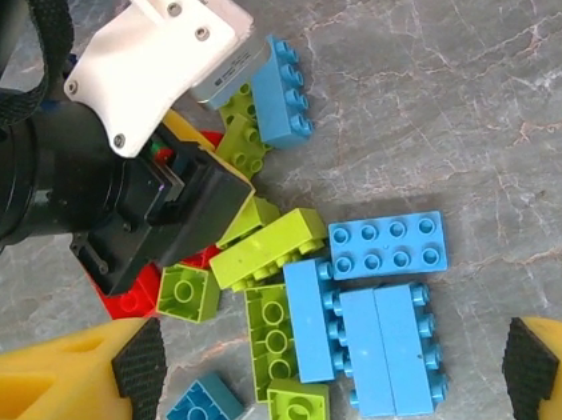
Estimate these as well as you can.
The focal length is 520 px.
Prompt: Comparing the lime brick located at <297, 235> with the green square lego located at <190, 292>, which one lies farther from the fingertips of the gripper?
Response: the green square lego

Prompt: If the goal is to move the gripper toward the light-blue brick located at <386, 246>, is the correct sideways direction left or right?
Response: right

